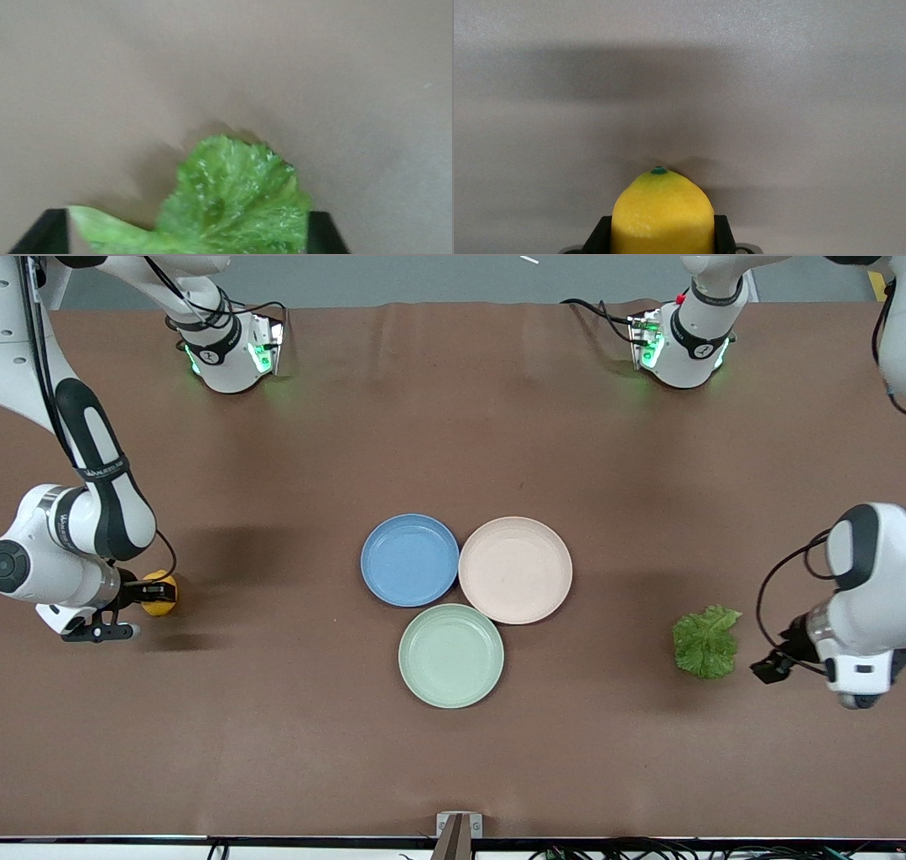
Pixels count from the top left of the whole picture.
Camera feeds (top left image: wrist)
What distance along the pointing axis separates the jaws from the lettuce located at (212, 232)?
13.3 cm
